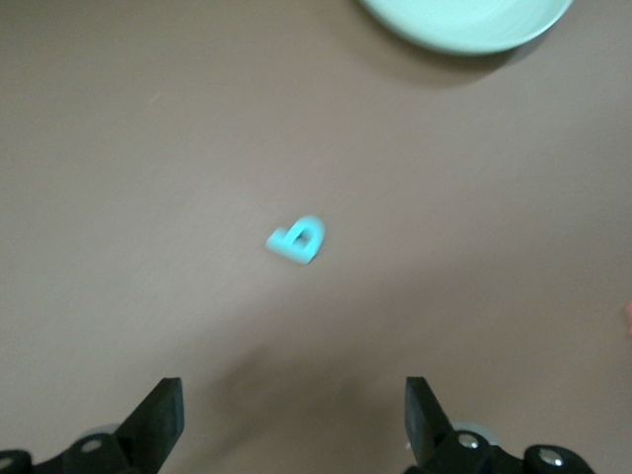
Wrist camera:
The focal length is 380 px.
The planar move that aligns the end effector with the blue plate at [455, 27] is 12cm to the right and 22cm up.
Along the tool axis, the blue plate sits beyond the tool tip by 15cm.
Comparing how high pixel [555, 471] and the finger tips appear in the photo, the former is lower.
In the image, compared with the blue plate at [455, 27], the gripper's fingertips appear lower.
